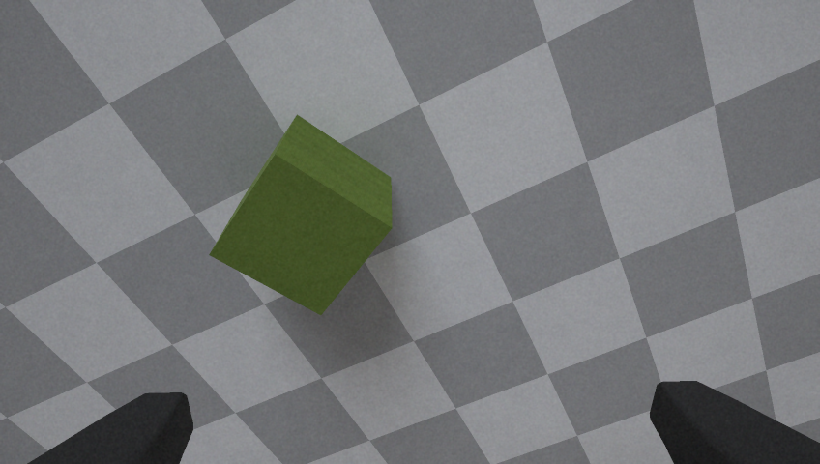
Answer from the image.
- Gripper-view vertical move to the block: up
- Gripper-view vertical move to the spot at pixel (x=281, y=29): up
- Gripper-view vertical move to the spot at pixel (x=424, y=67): up
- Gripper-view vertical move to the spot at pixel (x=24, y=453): down
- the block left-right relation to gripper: left
